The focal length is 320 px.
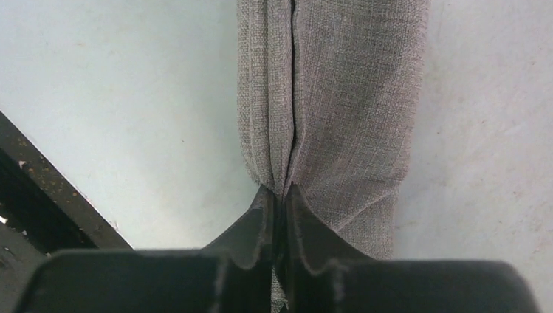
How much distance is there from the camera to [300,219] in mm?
101

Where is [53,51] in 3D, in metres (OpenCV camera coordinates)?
(-0.085, -0.040, 0.122)

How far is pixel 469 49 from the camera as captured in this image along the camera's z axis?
0.530 ft

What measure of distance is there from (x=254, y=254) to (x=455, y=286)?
0.163ft

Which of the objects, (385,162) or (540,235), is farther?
(540,235)

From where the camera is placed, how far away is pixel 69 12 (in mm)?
121

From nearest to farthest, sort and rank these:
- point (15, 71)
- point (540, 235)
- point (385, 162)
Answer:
point (15, 71), point (385, 162), point (540, 235)

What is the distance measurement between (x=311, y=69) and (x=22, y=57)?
4.43 inches

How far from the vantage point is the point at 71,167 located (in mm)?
133

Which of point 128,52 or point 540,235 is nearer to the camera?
point 128,52

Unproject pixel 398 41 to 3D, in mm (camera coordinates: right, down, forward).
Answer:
(53, -50, 136)

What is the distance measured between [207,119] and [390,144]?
85 millimetres

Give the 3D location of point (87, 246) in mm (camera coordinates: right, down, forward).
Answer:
(-85, 41, 145)

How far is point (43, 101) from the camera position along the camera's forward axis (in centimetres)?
12.5

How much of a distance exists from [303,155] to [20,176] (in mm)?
121

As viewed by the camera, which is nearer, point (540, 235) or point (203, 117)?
point (203, 117)

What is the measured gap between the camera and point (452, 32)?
157 millimetres

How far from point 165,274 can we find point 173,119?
0.373ft

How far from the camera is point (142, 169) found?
0.139m

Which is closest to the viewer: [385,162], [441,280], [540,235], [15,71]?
[441,280]

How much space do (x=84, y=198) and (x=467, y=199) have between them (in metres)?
0.200

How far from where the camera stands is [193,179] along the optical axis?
0.145m

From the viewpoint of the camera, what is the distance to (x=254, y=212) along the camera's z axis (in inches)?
4.26
